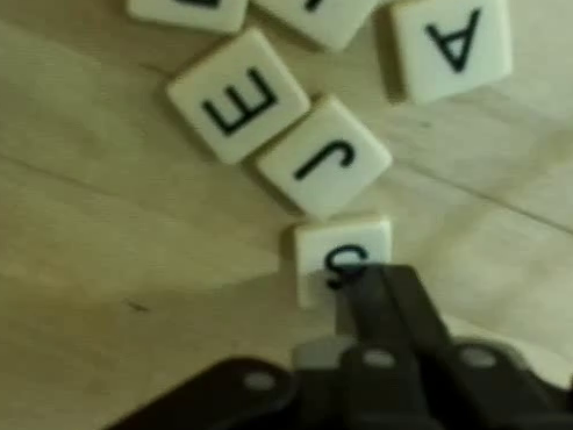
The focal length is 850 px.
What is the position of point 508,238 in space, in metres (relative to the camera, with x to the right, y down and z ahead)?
(0.045, 0.005, 0.178)

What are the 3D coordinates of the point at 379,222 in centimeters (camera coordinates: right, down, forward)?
(1.8, 0.2, 16.8)

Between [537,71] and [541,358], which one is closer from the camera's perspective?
[537,71]

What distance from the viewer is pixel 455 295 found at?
0.183 metres

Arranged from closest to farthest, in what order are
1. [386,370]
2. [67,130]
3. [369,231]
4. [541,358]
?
[386,370], [67,130], [369,231], [541,358]

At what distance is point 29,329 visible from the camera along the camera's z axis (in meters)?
0.165

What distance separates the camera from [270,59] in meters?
0.142

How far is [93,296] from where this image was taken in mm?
164

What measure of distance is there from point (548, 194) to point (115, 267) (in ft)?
0.284

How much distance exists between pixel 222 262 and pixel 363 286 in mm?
28

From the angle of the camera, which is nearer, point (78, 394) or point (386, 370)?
point (386, 370)

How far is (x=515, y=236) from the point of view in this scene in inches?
7.01

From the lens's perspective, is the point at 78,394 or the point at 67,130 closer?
the point at 67,130

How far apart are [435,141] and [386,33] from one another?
0.081 ft

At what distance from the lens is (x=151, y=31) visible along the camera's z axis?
0.458 ft

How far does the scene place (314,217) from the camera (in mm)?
166

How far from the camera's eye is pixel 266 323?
177 millimetres

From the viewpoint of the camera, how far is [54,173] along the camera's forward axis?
14.9 cm

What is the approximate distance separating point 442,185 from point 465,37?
0.032 meters

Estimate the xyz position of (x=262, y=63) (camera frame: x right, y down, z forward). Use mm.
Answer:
(-4, -25, 142)

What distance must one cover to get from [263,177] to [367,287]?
0.091 ft

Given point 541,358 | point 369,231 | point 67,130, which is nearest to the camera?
point 67,130

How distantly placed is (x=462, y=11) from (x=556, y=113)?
1.28 inches
